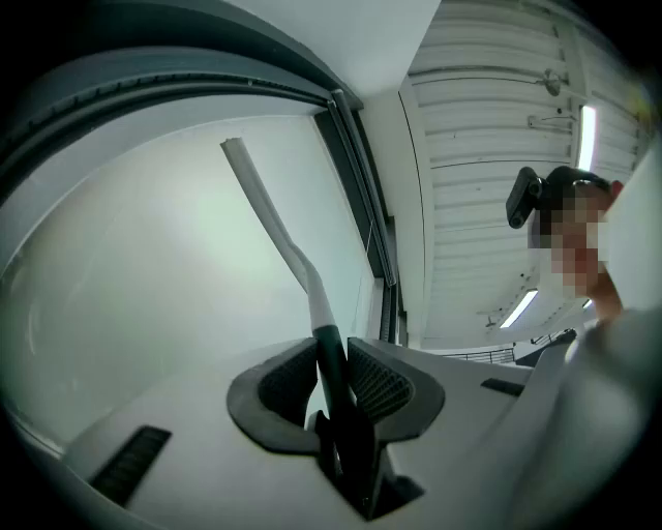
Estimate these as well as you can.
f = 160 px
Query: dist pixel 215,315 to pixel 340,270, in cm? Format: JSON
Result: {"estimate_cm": 35.9}
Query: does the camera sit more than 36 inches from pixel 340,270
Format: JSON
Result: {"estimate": false}
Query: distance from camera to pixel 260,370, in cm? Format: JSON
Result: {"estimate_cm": 6.2}
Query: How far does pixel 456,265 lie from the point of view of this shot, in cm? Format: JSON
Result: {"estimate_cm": 175.5}
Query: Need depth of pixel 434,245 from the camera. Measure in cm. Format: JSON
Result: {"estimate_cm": 167.1}
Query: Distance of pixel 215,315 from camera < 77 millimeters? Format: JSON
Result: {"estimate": false}
